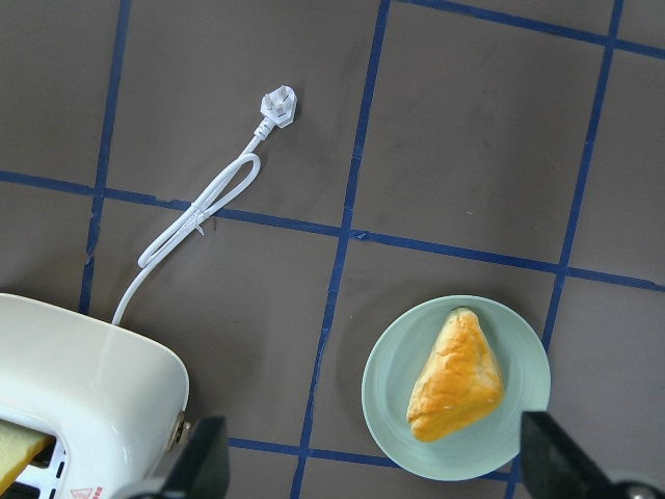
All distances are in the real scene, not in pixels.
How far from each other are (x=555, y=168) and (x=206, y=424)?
46.6cm

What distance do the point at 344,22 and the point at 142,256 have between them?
300mm

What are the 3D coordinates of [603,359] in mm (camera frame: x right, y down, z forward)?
(291, 124, 527)

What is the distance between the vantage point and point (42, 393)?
0.329 meters

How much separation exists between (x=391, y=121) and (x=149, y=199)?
252 millimetres

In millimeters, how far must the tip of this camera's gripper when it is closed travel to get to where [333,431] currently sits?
379

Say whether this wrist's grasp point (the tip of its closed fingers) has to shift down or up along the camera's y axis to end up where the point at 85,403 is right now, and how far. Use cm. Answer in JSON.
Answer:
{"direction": "down", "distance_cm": 5.1}

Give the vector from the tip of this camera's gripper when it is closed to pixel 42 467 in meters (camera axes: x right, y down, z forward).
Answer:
(-0.219, 0.096, 0.176)

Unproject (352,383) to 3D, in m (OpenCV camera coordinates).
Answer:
(0.015, 0.145, 0.508)

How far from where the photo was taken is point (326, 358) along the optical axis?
50.4 cm

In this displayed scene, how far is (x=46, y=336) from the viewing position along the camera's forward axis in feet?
1.323

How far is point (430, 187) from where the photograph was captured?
491 millimetres

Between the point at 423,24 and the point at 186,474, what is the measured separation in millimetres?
466

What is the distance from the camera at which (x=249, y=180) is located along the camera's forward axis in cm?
47.4

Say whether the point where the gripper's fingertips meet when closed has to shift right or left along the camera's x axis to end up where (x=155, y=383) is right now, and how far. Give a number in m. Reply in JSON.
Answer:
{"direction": "left", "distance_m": 0.167}

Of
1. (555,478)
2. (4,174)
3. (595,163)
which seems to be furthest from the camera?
(595,163)

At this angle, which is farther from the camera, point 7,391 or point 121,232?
point 121,232

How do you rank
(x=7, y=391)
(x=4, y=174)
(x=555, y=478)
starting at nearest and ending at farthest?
(x=555, y=478) → (x=7, y=391) → (x=4, y=174)

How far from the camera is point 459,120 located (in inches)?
19.12

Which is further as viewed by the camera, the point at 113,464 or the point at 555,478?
the point at 113,464

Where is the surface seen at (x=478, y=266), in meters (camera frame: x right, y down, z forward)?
(0.147, 0.022, 0.505)

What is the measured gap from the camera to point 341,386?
19.99 inches

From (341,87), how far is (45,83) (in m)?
0.282

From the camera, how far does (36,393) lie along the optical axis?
328 millimetres

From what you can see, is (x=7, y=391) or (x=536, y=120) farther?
(x=536, y=120)

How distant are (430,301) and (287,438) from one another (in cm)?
21.1

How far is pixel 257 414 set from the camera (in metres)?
0.504
